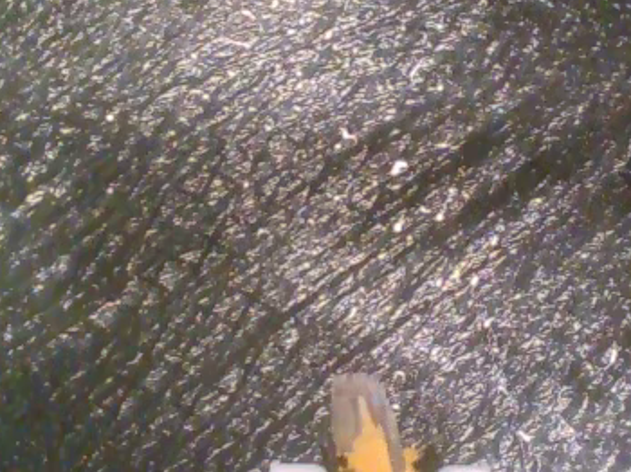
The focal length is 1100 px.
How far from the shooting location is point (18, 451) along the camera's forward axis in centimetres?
30.9

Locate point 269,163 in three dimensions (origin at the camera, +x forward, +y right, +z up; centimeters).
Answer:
(31.6, -1.3, 2.1)

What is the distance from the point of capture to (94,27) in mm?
317

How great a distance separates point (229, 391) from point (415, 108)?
9.7 centimetres

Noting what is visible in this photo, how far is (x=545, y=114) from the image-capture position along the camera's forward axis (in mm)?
318

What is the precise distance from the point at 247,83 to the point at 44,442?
115mm

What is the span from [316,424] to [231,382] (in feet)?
0.09

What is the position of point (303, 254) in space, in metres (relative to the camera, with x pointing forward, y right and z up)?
(0.314, -0.003, -0.005)

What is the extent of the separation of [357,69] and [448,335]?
0.08m

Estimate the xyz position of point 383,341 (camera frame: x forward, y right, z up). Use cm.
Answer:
(31.2, 1.9, -3.0)

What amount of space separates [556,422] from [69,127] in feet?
0.53

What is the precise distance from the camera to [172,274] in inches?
12.34

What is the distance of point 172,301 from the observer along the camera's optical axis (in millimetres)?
313

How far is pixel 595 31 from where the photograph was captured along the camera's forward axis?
32.0cm

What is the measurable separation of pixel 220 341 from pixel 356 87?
82mm

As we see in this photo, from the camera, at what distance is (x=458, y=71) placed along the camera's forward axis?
318 mm

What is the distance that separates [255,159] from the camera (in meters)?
0.32

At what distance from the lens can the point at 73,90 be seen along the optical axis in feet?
1.04
